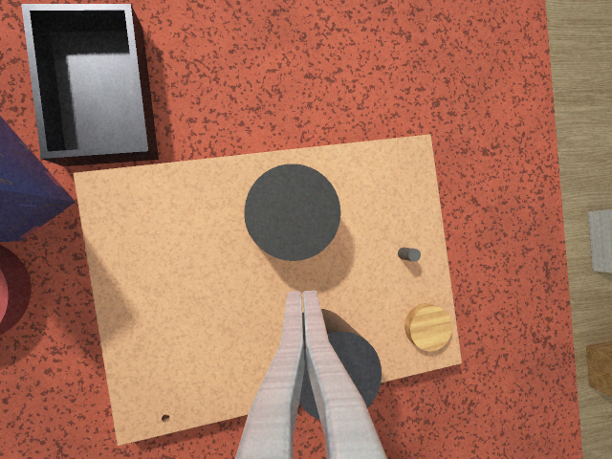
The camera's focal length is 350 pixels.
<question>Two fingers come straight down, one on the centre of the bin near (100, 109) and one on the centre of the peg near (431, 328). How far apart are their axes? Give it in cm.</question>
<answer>23.2</answer>
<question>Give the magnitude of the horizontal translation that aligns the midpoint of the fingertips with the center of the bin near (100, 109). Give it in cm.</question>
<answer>14.5</answer>
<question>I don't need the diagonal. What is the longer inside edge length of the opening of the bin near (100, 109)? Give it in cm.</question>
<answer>7.0</answer>
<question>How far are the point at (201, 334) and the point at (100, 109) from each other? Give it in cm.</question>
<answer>13.7</answer>
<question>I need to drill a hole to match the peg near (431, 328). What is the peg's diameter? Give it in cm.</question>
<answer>2.7</answer>
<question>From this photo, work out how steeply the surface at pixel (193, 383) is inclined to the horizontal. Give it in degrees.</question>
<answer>0</answer>
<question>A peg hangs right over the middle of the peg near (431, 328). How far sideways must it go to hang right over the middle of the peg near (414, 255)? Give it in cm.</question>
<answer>4.7</answer>
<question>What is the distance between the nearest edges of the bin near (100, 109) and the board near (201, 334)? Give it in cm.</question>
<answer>0.6</answer>
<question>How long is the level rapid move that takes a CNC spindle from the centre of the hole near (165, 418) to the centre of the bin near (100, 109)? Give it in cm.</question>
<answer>18.2</answer>
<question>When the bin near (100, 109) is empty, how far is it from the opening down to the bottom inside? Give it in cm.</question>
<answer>1.9</answer>
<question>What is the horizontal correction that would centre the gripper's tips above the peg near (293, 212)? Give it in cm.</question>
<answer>3.7</answer>
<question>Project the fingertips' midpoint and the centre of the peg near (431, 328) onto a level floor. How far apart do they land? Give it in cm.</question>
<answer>9.3</answer>
